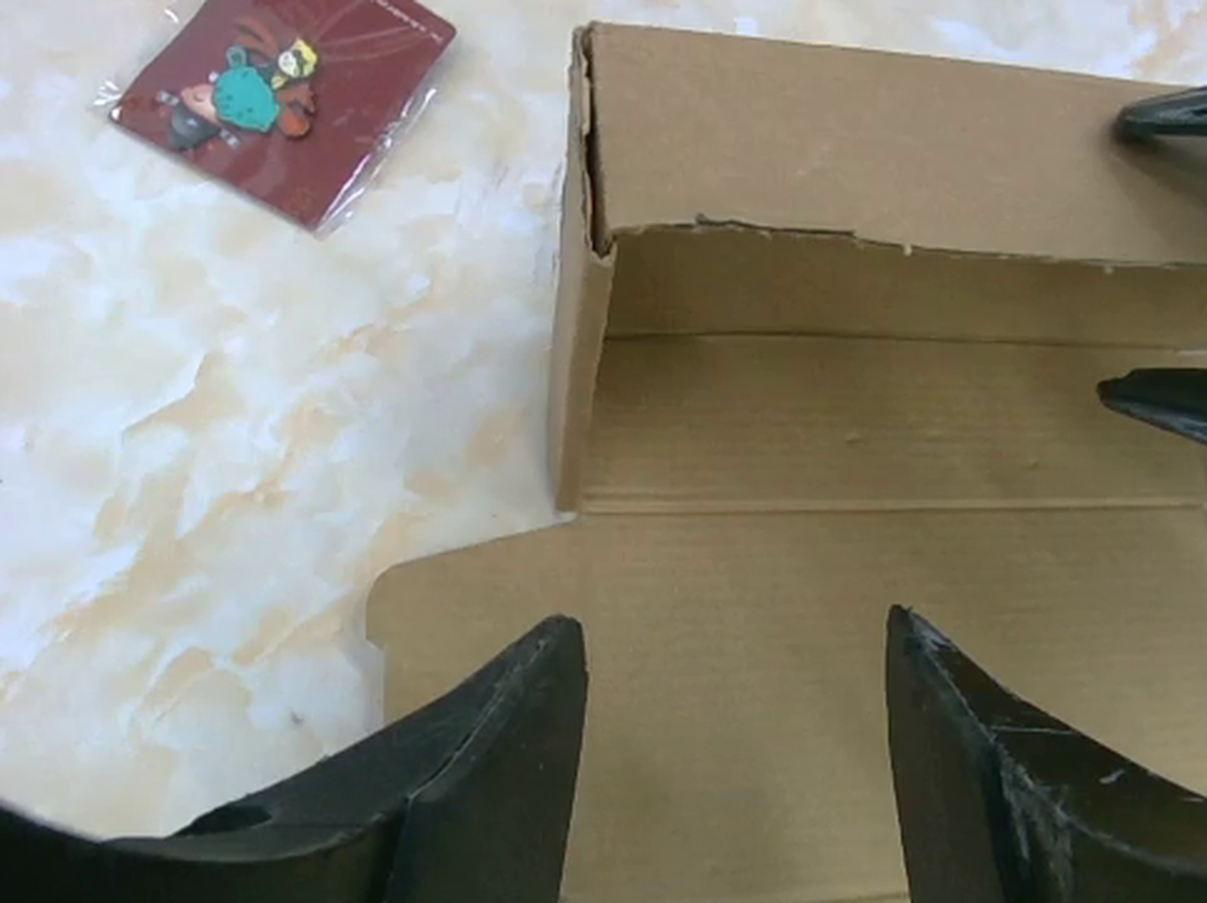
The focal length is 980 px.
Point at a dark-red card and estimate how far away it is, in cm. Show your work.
Pixel: (294, 75)
Opposite edges: (192, 17), (390, 137)
Apparent span = √((390 − 192)² + (137 − 17)²) = 232 px
Real span ≈ 5.9 cm
Depth = focal length × real span / apparent span = 980 × 5.9 / 232 = 24.9 cm
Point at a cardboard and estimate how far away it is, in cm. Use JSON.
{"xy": [857, 274], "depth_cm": 23.7}
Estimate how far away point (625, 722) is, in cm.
21.4
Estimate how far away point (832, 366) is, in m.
0.258
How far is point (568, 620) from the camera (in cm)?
14.3
